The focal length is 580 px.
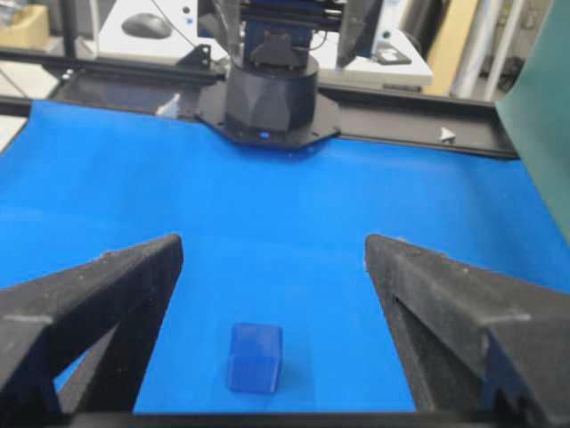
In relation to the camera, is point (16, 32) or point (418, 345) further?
point (16, 32)

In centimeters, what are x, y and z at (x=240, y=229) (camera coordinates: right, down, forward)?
(-4.3, 0.9, 61.3)

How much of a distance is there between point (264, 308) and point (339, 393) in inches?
4.19

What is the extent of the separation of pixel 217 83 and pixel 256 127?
13.7 cm

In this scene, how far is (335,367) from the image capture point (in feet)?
1.59

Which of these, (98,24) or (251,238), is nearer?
(251,238)

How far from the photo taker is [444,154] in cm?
79.2

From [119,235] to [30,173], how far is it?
0.14m

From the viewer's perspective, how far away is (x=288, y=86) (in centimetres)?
73.2

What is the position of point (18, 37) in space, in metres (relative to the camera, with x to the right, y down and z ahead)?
(-1.222, -0.856, 2.683)

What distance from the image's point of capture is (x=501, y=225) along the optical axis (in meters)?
0.68

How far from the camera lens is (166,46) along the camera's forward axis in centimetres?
107.1

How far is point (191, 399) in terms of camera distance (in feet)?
1.44

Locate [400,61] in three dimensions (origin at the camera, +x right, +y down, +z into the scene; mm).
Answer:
(244, -329, 1189)

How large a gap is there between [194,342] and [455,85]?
8.082 ft

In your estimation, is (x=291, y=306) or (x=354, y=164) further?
(x=354, y=164)

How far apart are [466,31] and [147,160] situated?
2220mm

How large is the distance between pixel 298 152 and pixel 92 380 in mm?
647

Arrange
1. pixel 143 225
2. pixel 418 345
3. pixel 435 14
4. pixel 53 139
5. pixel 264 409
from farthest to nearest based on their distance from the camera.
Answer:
pixel 435 14 > pixel 53 139 > pixel 143 225 > pixel 264 409 > pixel 418 345

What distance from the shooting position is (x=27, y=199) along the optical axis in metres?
0.59

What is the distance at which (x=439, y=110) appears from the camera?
0.90 m

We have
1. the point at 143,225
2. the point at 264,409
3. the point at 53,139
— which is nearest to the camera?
the point at 264,409

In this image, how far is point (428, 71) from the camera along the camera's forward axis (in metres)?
1.17
